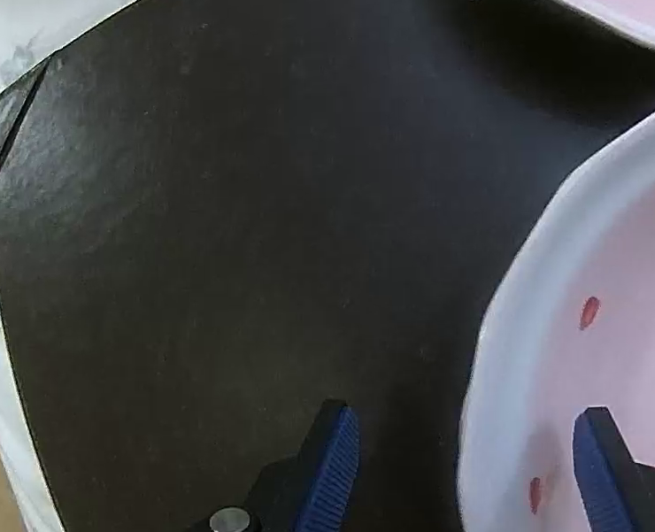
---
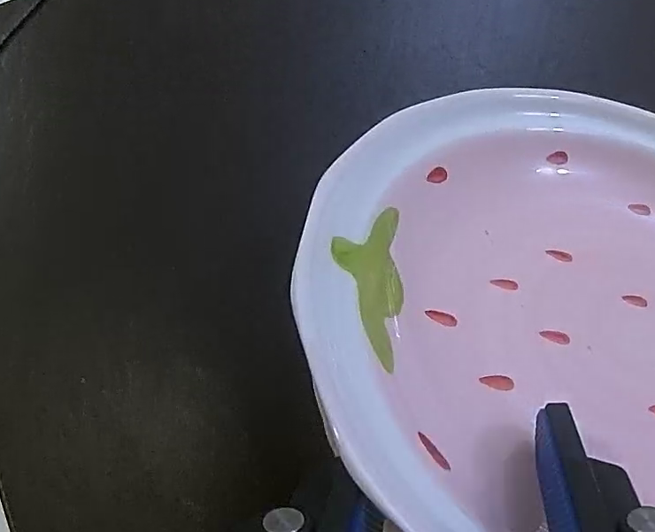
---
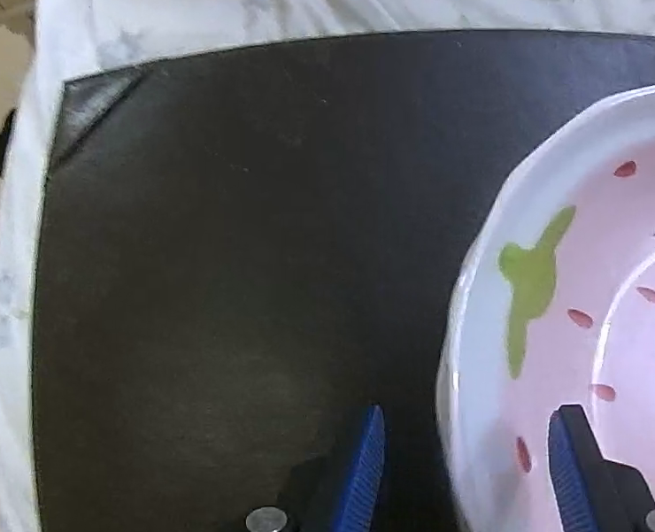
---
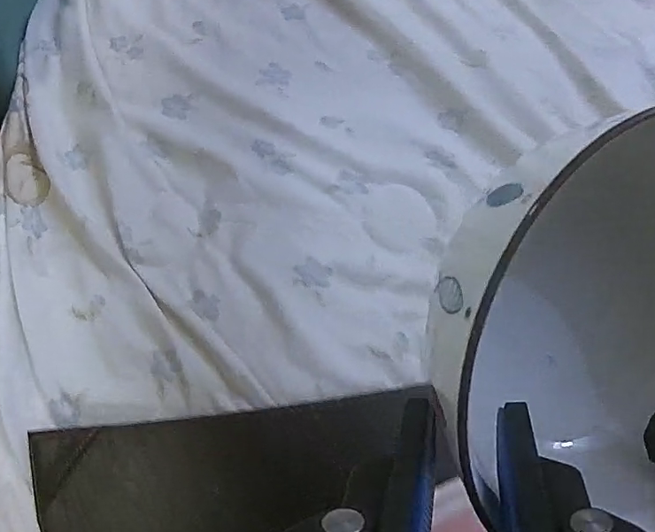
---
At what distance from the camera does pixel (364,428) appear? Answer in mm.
301 mm.
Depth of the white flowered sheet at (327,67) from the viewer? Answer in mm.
410 mm.
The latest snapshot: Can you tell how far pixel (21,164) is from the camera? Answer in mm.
341 mm.
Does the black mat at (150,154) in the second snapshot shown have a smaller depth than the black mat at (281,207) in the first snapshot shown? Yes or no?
No.
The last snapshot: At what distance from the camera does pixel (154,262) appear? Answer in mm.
332 mm.
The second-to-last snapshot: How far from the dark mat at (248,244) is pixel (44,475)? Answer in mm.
118 mm.
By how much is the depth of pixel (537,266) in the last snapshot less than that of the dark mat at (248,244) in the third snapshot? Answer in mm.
61 mm.
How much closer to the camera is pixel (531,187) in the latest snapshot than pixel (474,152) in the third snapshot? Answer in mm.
99 mm.
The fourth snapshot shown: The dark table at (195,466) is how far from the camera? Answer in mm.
284 mm.
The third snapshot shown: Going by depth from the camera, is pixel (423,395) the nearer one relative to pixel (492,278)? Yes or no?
No.
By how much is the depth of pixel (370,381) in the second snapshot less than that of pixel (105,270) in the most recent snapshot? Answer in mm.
226 mm.
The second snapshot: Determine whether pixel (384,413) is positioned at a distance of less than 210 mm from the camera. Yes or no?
Yes.
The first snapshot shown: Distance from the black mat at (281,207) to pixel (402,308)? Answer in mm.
50 mm.
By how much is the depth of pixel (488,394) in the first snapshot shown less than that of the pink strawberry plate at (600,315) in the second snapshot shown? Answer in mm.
24 mm.
